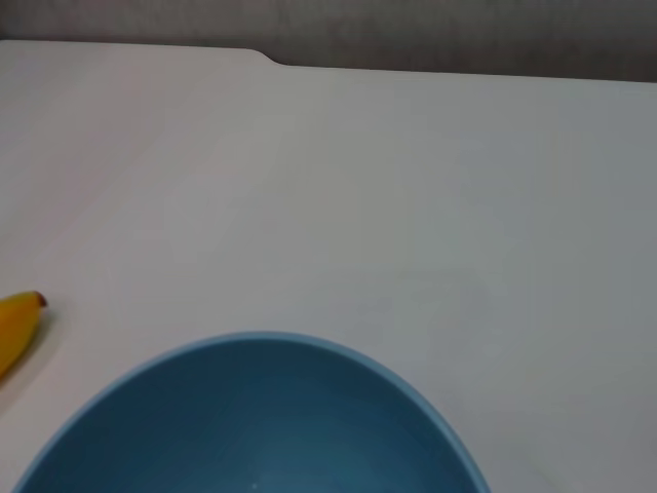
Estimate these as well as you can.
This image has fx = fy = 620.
Tell me by how much pixel (201, 130) is farther from the camera than pixel (559, 315).
A: 2115 mm
B: 206 mm
C: 973 mm
D: 447 mm

B

How far away does pixel (194, 255) sit from the point where this was shot?
A: 416 mm
B: 135 mm
C: 286 mm
D: 197 mm

A

If I'm looking through this camera, how far away is pixel (91, 318)?
A: 716 mm
B: 1306 mm
C: 392 mm
D: 2383 mm

C

How far back from the lens is pixel (539, 165)?
A: 176 mm
B: 270 mm
C: 412 mm

C

How far away does pixel (542, 373) sit from the point where this was shot?
A: 303 mm
B: 512 mm

A

What is the Euclidean distance between pixel (559, 315) and pixel (194, 255)?
A: 232 mm
B: 1043 mm
C: 109 mm
D: 492 mm

A

